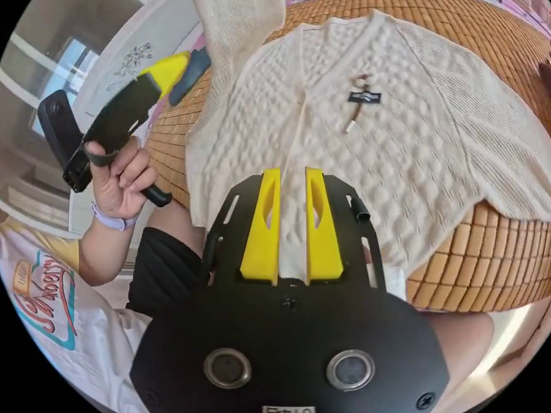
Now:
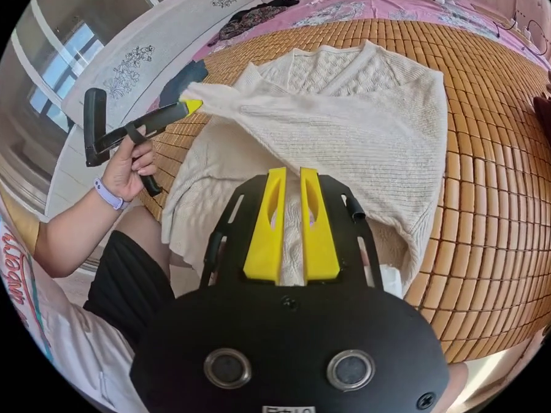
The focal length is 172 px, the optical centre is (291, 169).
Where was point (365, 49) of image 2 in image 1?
[374, 18]
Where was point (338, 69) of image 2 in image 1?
[350, 40]
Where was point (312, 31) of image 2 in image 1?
[315, 4]
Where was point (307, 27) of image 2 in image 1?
[309, 0]
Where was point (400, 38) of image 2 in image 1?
[407, 6]
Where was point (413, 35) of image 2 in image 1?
[418, 2]
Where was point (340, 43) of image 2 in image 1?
[347, 14]
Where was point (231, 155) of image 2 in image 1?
[256, 136]
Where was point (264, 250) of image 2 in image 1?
moved
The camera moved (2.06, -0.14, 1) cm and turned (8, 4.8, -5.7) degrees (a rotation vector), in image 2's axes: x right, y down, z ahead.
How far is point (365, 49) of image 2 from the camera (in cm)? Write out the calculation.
Same point in image 1: (374, 18)
Lens distortion: too large to triangulate
Estimated depth ≈ 30.3 cm
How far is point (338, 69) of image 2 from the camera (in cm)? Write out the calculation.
Same point in image 1: (350, 40)
Lens distortion: too large to triangulate
Estimated depth ≈ 31.2 cm
